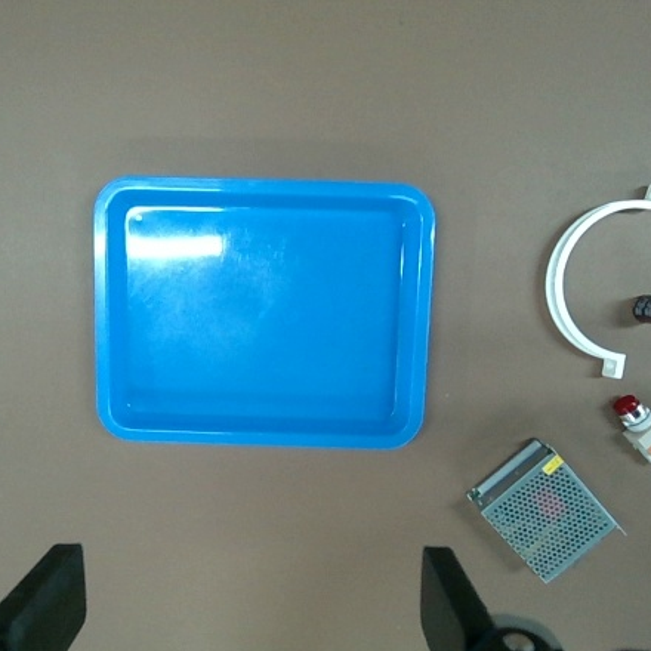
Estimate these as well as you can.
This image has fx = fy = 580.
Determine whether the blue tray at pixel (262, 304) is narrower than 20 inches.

Yep.

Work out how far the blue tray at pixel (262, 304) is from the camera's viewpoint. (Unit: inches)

~23.5 inches.

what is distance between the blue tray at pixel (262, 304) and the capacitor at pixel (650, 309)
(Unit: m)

~0.391 meters.

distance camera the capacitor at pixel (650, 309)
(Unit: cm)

~57.0 centimeters.

